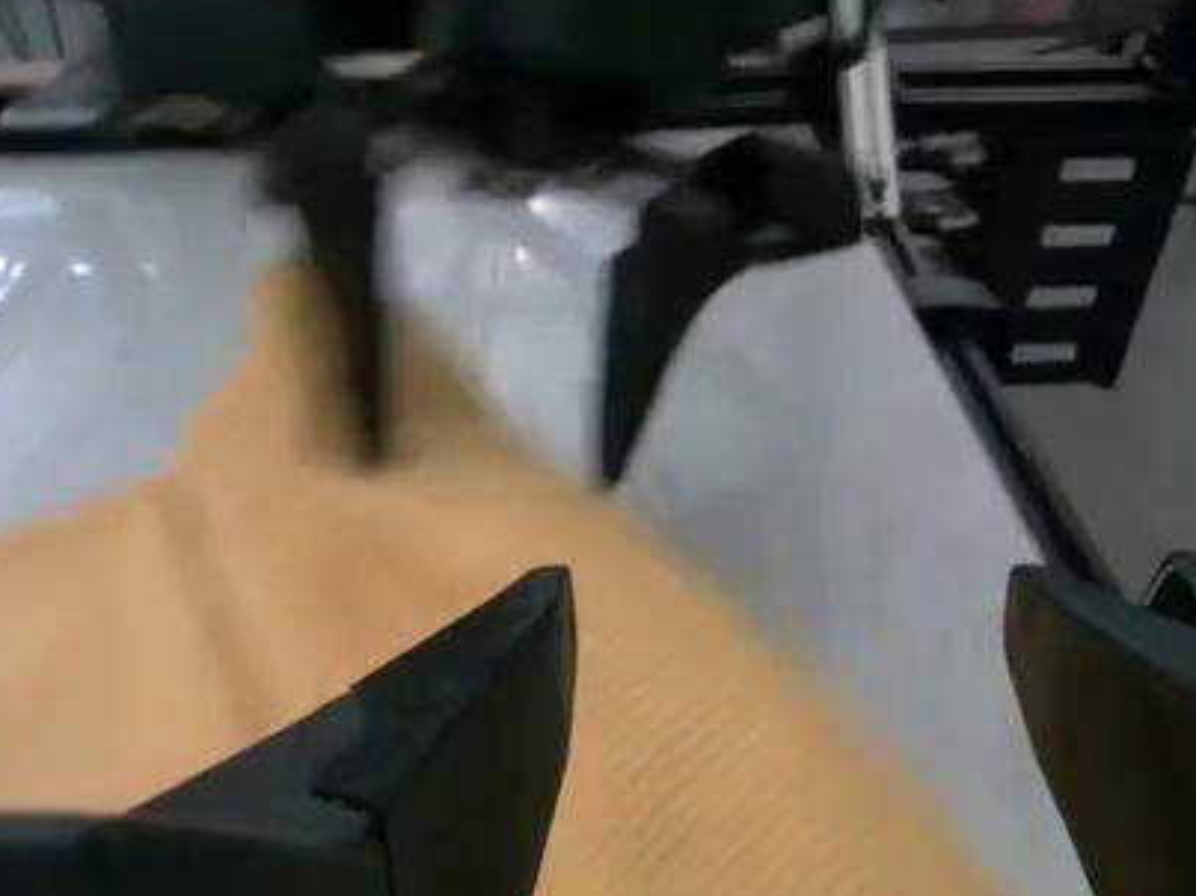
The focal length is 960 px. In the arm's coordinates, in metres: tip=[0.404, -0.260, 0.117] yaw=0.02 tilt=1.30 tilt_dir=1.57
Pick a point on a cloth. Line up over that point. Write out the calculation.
Cloth: at (138, 657)
Going straight down, the gripper lands: below the image
Offset right in the image ~ -0.157 m
Offset up in the image ~ 0.100 m
Image right, in the arm's axes = (cos(yaw), sin(yaw)) = (cos(0.02), sin(0.02)) = (1.000, 0.020)
Image up, in the arm's axes = (-sin(yaw), cos(yaw)) = (-0.020, 1.000)
Move = offset right * image right + offset up * image up = -0.157 * (1.000, 0.020) + 0.100 * (-0.020, 1.000) = (-0.159, 0.097) m
Goal = tip + move = (0.404, -0.260) + (-0.159, 0.097) = (0.245, -0.163) m
Distance to move = sqrt((-0.159)**2 + 0.097**2) = 0.186 m
Already lined up (within 0.02 m)? 0.186 >= 0.02, so no
